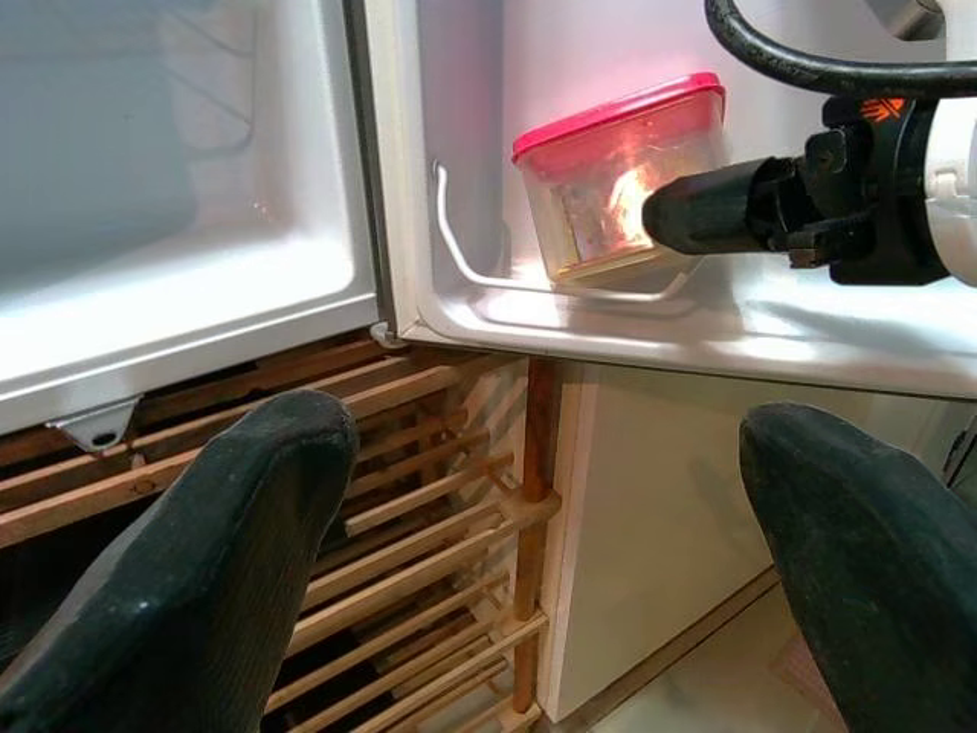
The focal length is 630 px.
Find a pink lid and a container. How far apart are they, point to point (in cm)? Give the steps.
Pink lid: at (615, 110), depth ≈ 23.9 cm
Container: at (591, 164), depth ≈ 25.6 cm
Offset across the image ≈ 1.6 cm
Depth offset = 25.6 - 23.9 = 1.7 cm
Total distance = √(offset across the image² + depth offset²) = √(1.6² + 1.7²) = 2.3 cm
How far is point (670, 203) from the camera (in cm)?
21.8
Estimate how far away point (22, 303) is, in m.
0.40
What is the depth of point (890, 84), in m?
0.12
